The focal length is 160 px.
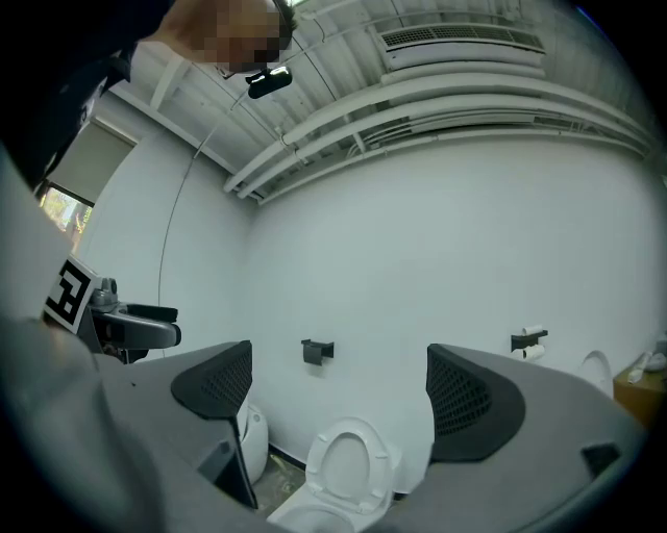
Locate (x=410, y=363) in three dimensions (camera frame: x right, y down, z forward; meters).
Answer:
(0.368, 0.466, 0.671)

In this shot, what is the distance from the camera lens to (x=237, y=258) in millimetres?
1555

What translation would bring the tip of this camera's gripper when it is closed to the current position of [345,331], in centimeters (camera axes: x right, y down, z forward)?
(6.2, 30.6, 77.4)

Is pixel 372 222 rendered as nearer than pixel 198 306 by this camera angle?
Yes

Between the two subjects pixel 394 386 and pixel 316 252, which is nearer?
pixel 394 386

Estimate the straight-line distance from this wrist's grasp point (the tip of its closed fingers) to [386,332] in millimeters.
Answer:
772

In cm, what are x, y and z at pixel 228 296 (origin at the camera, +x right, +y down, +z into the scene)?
(-110.4, 26.6, 142.1)

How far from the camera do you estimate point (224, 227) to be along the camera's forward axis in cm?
144.4

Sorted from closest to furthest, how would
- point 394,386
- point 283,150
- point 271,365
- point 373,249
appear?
point 394,386 → point 373,249 → point 271,365 → point 283,150

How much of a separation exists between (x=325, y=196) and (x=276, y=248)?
647 mm

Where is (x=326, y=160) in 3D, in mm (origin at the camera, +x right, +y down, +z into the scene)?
(-99, -1167, 1466)

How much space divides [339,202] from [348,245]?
409 millimetres

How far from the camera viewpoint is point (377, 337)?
78.6 centimetres

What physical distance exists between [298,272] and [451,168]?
1.349 meters

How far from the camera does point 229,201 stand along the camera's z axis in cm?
149.7

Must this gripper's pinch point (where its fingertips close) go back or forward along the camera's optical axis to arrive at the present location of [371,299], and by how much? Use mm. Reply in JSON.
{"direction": "forward", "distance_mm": 757}

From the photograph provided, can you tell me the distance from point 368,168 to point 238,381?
57.44 inches

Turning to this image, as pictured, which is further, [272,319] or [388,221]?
[272,319]

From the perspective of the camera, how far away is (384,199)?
1007mm

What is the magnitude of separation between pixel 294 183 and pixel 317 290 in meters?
1.112

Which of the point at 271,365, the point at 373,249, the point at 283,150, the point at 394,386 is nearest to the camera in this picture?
the point at 394,386

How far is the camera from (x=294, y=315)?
108.4cm

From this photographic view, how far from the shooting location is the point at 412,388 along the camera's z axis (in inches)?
24.46

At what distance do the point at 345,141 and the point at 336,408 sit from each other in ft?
7.290

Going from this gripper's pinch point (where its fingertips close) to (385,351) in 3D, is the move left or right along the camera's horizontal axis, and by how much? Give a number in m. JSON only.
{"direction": "right", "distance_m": 0.263}

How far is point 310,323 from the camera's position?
1.007 m

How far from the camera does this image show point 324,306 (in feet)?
3.251
